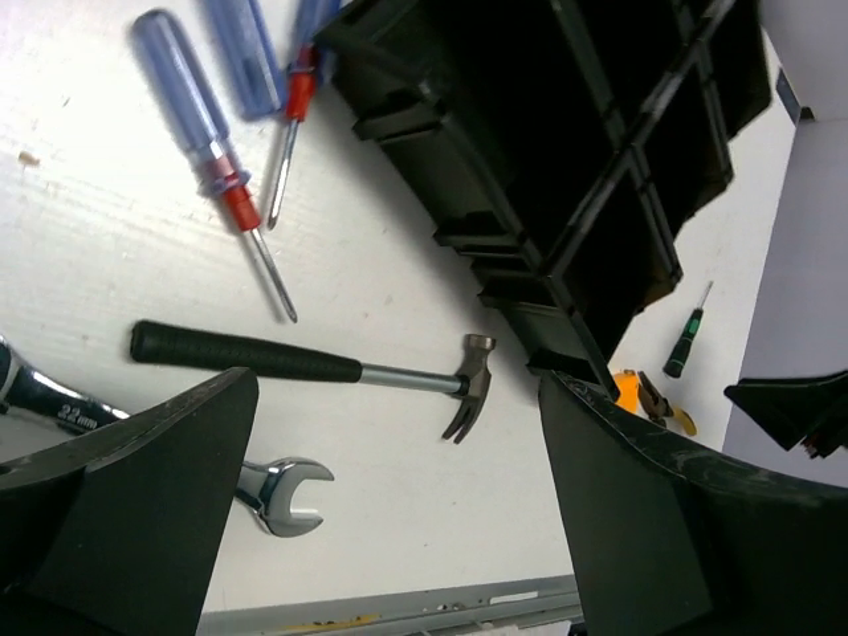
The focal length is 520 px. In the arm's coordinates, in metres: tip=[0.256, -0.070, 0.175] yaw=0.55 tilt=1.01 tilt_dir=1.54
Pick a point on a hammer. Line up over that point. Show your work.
Hammer: at (160, 343)
Spot straight below the gripper: (207, 332)
Error right in the image ≈ -0.023 m
Error up in the image ≈ -0.003 m
Image right, in the arm's axes = (cos(yaw), sin(yaw)) = (cos(0.55), sin(0.55)) = (0.853, 0.523)
Image up, in the arm's axes = (-sin(yaw), cos(yaw)) = (-0.523, 0.853)
Move = error right × image right + error up × image up = -0.023 × (0.853, 0.523) + (-0.003) × (-0.523, 0.853) = (-0.018, -0.015) m
Target = tip + move = (0.256, -0.070) + (-0.018, -0.015) = (0.238, -0.085) m
Distance to move = √((-0.018)² + (-0.015)²) = 0.023 m
Lined up before moving (within 0.02 m)? 0.023 ≥ 0.02, so no
